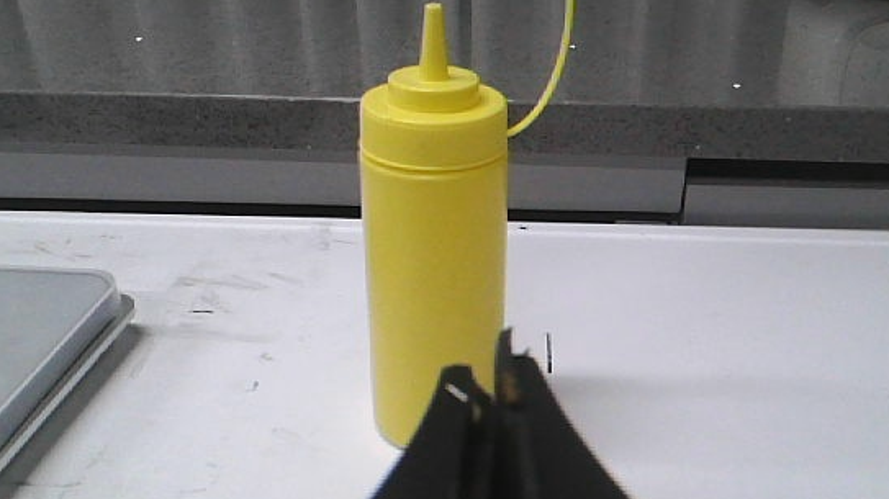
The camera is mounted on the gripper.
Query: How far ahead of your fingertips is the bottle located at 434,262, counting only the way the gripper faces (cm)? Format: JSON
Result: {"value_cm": 20.1}
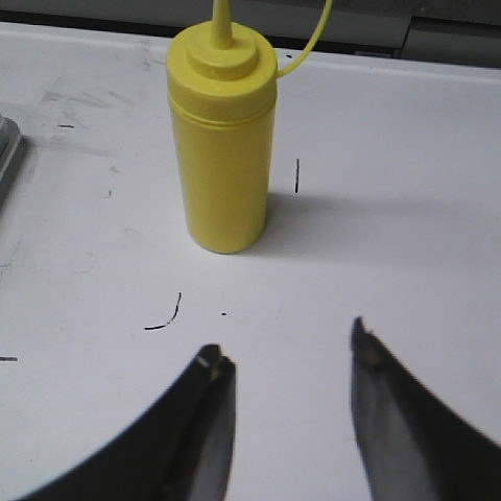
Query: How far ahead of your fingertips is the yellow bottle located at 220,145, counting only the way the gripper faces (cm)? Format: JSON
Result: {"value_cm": 19.6}
